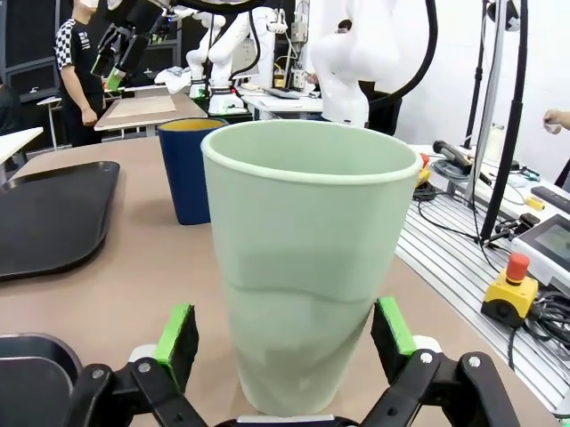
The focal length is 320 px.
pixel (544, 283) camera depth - 0.477m
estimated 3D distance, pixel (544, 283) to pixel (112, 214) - 0.759m
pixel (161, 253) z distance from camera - 0.322m
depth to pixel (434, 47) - 0.610m
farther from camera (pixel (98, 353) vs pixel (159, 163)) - pixel (159, 163)
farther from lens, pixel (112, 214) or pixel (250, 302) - pixel (112, 214)
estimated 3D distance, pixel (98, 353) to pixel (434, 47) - 0.805m
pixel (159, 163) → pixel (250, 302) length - 0.522m
